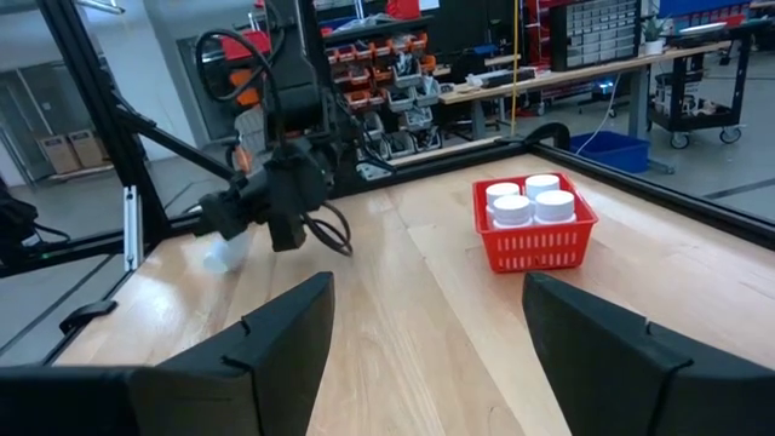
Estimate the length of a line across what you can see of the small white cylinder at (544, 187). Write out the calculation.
Actual size ≈ 3.4 cm
Edge pixels: (526, 187), (558, 187)
Apparent size = 558 − 526 = 32 px
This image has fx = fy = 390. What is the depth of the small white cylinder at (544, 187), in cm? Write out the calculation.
Distance = focal length × actual size / apparent size = 390 × 3.4 / 32 = 41.4 cm
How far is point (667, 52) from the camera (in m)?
2.459
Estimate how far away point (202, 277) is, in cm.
54.1
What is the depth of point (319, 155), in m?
0.462
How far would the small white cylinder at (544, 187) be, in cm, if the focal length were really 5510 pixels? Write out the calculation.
Distance = focal length × actual size / apparent size = 5510 × 3.4 / 32 = 585.4 cm
